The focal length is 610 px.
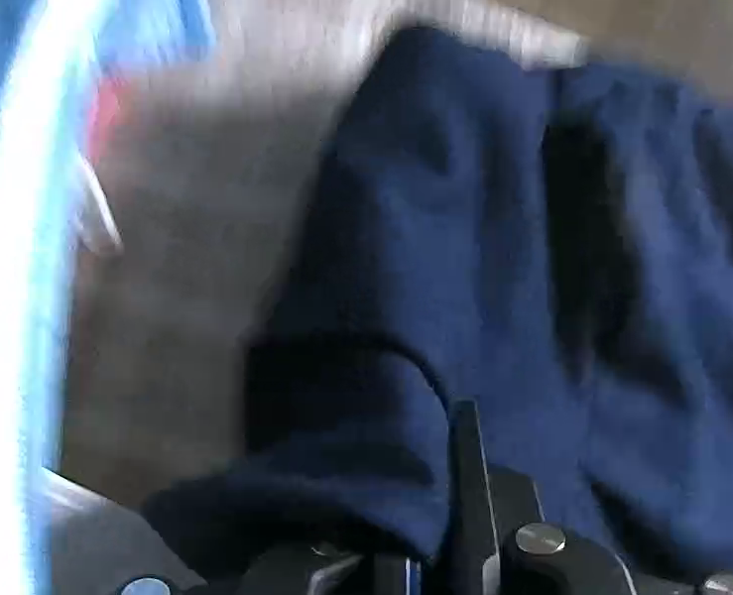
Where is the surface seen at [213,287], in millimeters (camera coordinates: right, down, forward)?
(-49, -3, 193)

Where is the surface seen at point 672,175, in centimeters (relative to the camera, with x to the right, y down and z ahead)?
(10.9, -4.3, 19.5)

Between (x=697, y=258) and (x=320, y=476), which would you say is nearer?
(x=320, y=476)

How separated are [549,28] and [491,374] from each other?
0.706 feet

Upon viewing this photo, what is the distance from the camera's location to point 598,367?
0.164 metres

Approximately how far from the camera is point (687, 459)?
153mm

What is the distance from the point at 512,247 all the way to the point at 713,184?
0.328 ft

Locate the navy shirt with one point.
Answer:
[697,300]

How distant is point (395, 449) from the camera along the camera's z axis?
9.9 centimetres

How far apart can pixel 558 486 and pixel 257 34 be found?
207mm

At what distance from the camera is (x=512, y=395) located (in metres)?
0.151

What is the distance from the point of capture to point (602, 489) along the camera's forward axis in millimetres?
148

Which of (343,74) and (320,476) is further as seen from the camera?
(343,74)

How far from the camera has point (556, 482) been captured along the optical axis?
0.146 meters

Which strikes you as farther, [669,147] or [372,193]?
[669,147]

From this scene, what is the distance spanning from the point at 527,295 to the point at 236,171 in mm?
111

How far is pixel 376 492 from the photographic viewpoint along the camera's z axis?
88mm

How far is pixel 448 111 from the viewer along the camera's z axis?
6.71 inches
